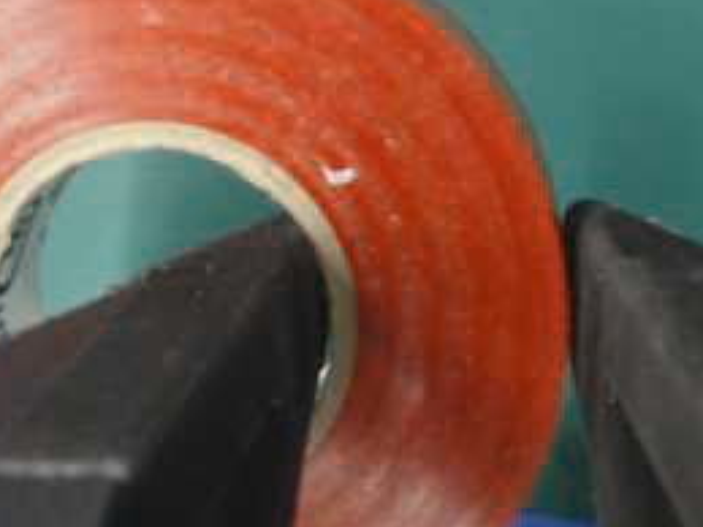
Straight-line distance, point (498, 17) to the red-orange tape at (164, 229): 4.9 cm.
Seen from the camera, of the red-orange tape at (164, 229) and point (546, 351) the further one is the red-orange tape at (164, 229).
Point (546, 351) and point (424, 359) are 1.0 cm apart.
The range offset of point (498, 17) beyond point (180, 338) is 10.5 cm.
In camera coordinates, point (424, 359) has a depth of 14.3 cm.
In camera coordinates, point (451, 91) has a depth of 13.7 cm.
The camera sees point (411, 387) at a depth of 14.3 cm.
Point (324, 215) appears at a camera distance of 14.0 cm.
